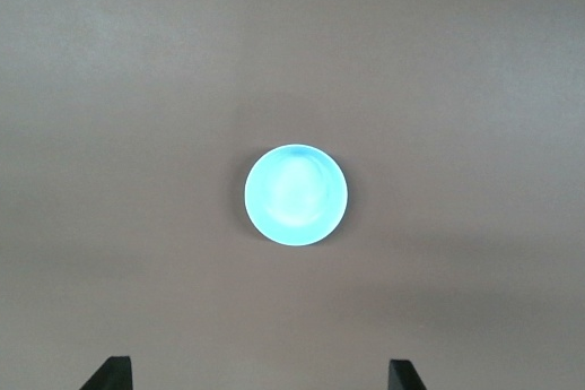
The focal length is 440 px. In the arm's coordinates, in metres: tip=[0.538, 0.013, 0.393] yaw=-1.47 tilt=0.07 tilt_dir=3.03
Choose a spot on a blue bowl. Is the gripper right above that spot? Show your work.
Blue bowl: at (296, 195)
Going straight down, the gripper lands at: (285, 202)
Gap right in the image: about 0.013 m
Gap up in the image: about 0.009 m
Image right, in the arm's axes = (cos(yaw), sin(yaw)) = (cos(-1.47), sin(-1.47)) = (0.101, -0.995)
Image up, in the arm's axes = (-sin(yaw), cos(yaw)) = (0.995, 0.101)
Move = gap right * image right + gap up * image up = 0.013 * (0.101, -0.995) + 0.009 * (0.995, 0.101) = (0.010, -0.012) m
Goal = tip + move = (0.538, 0.013) + (0.010, -0.012) = (0.548, 0.001) m
Length of the move = sqrt(0.010^2 + (-0.012)^2) = 0.016 m
Lined up (within 0.02 m)? 0.016 < 0.02, so yes
